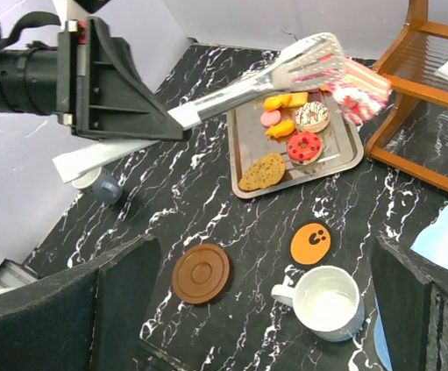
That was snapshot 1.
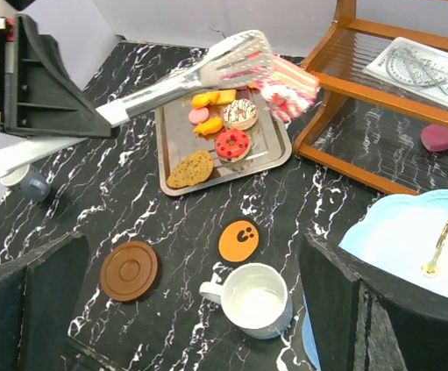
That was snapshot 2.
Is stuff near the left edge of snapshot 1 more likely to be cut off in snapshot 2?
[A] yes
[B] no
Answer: A
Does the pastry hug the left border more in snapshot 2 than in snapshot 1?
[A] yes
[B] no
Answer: A
